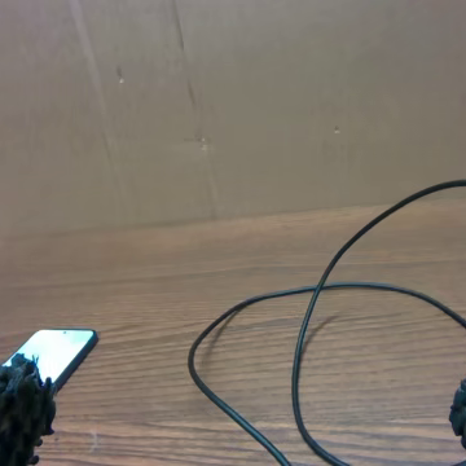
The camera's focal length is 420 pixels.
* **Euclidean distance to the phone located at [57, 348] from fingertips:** 38.4 centimetres
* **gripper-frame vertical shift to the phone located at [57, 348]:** down: 20.5 centimetres
